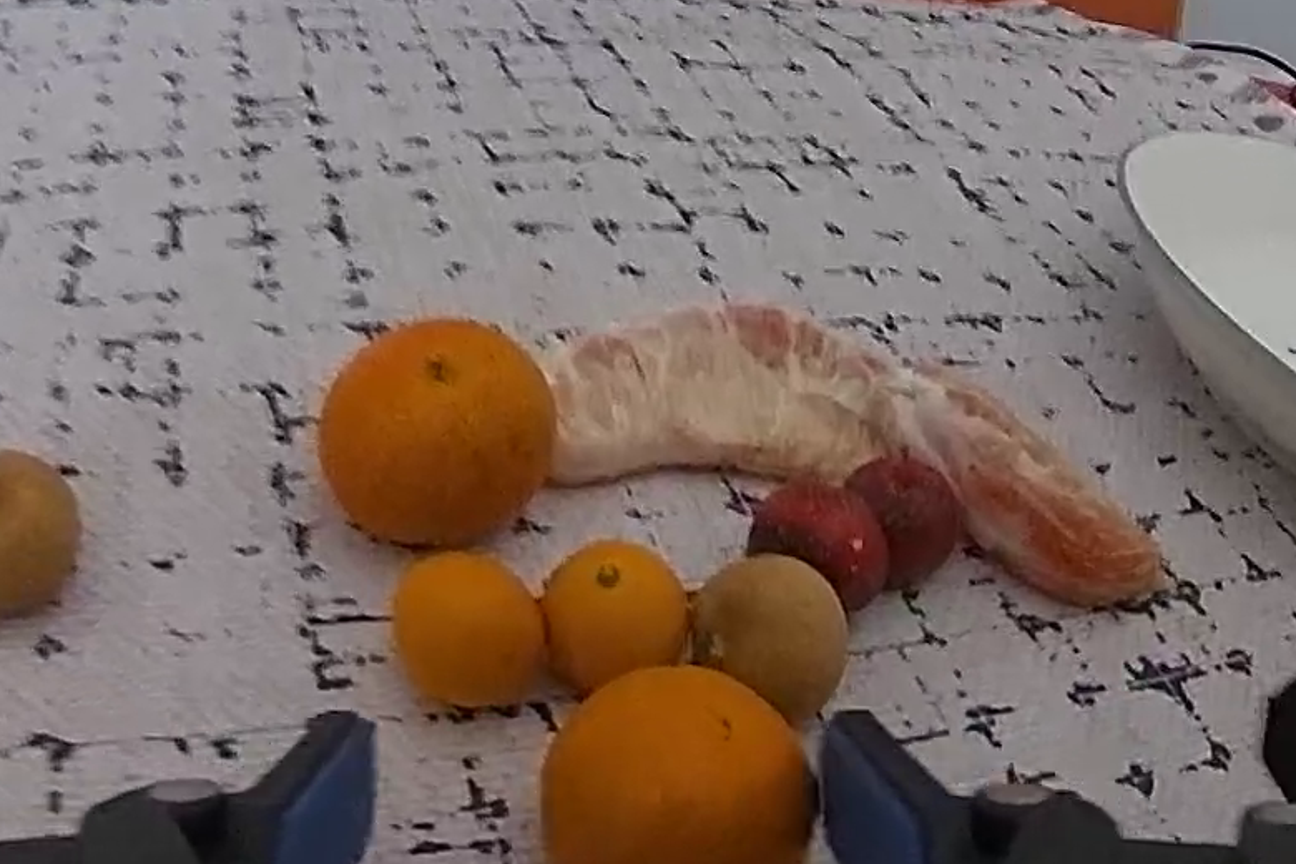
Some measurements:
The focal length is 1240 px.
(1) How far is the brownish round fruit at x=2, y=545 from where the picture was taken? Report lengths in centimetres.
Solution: 18.2 cm
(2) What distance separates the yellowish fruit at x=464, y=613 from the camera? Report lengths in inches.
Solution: 7.4 in
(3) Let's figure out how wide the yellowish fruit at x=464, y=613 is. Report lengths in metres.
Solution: 0.023 m
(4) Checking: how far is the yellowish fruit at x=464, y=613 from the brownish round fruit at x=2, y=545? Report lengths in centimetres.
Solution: 7.6 cm
